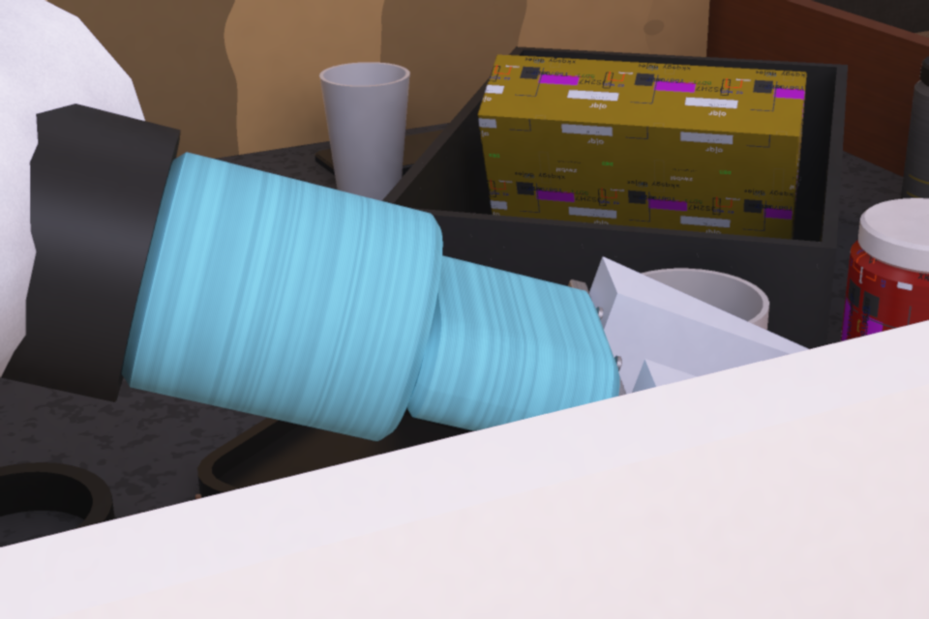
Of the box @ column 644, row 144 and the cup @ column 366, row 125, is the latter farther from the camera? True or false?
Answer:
true
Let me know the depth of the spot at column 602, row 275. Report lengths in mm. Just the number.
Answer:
485
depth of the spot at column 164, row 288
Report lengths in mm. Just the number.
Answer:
390
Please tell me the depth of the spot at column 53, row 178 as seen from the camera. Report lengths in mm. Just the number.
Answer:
382
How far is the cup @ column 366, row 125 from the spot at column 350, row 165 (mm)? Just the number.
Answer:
39
